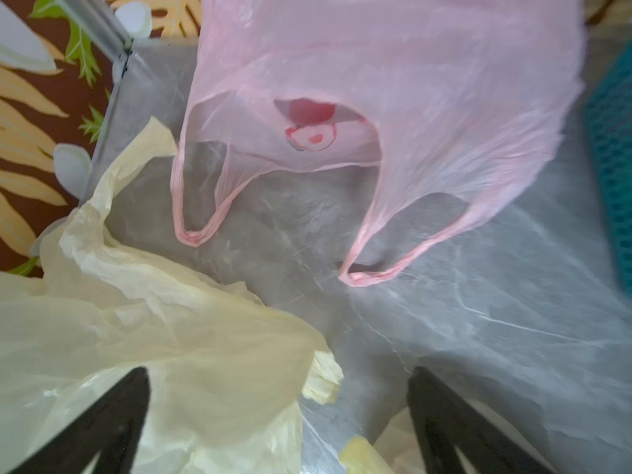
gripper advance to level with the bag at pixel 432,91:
188 mm.
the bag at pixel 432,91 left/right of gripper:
Right.
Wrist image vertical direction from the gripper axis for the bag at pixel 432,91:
Up.
